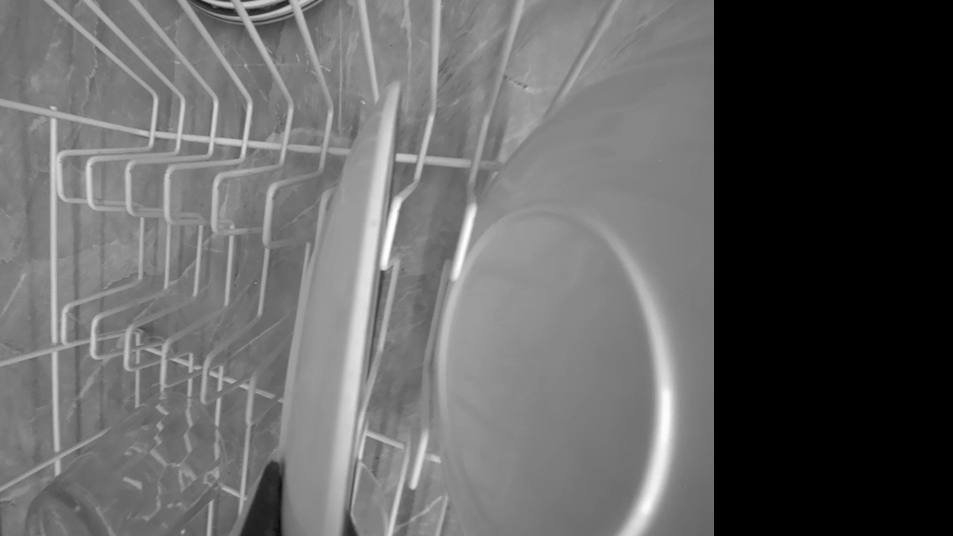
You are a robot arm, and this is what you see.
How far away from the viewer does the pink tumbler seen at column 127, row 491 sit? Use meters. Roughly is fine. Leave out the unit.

0.17

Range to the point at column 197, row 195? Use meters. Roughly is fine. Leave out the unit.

0.25

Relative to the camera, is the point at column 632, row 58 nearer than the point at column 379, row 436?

Yes

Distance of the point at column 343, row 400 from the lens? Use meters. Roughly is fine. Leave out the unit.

0.06

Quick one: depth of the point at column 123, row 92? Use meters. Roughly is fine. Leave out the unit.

0.25

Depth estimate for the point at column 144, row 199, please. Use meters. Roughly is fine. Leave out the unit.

0.26

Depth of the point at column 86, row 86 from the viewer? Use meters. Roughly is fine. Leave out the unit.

0.26

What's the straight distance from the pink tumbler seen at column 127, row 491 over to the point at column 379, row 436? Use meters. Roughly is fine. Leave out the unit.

0.15

